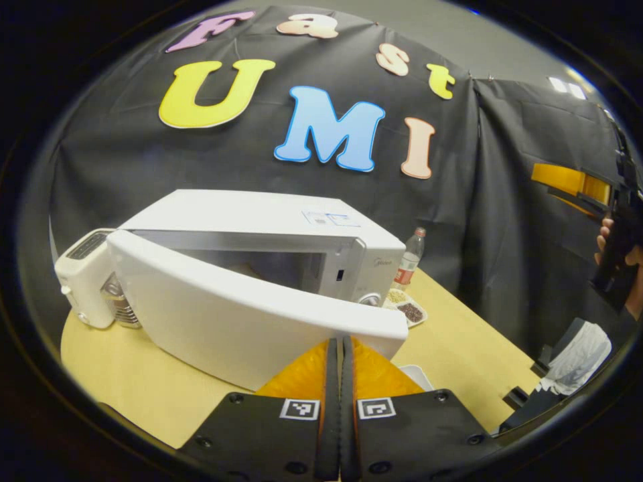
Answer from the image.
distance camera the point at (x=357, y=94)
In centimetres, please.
About 59.8 centimetres from the camera.
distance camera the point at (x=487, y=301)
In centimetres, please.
About 80.6 centimetres from the camera.
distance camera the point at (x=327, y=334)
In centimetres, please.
About 13.6 centimetres from the camera.
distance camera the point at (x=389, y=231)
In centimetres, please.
About 83.6 centimetres from the camera.
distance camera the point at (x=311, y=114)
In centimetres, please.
About 58.1 centimetres from the camera.
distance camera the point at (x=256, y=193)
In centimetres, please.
About 48.3 centimetres from the camera.
